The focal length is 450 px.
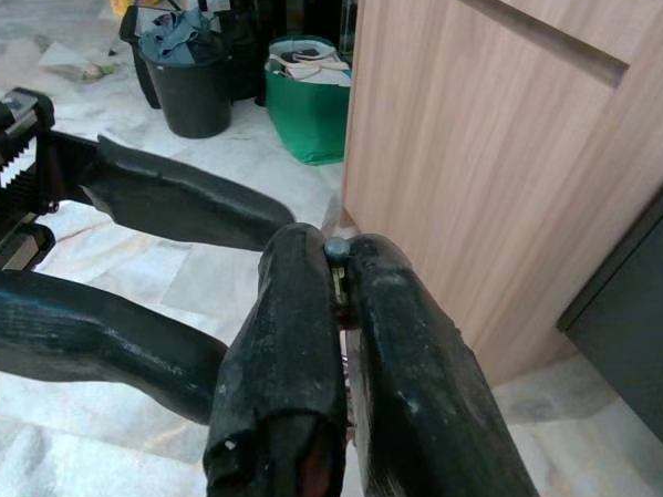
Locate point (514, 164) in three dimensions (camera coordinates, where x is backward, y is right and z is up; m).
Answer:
(-0.584, 0.235, 0.110)

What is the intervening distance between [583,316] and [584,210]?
26.2 cm

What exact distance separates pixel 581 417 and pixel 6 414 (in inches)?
45.73

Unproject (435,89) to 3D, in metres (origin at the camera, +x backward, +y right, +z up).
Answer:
(-0.698, 0.160, 0.249)

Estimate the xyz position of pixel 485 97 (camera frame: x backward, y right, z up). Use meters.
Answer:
(-0.601, 0.204, 0.202)

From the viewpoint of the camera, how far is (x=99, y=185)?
149 mm

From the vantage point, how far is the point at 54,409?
874 millimetres

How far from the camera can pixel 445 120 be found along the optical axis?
0.698 metres

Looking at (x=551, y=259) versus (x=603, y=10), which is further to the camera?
(x=551, y=259)

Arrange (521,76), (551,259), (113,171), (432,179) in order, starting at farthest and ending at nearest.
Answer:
(432,179) > (551,259) > (521,76) > (113,171)

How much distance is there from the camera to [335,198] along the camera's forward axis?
4.453 ft

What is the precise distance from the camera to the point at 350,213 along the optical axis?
1.180 m

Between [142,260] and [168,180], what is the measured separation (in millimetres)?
1099

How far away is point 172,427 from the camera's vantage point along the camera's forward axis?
86.2 centimetres

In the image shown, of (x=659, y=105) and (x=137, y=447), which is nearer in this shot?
(x=659, y=105)

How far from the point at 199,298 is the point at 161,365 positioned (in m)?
1.027

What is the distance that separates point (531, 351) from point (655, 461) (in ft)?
1.073

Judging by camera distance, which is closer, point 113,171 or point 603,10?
point 113,171

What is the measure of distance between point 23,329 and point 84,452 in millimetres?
907

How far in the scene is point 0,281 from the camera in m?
0.100

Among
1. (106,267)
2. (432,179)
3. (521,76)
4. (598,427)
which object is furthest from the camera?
(106,267)

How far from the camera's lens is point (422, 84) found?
72.9cm

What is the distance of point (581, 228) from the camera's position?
0.602m
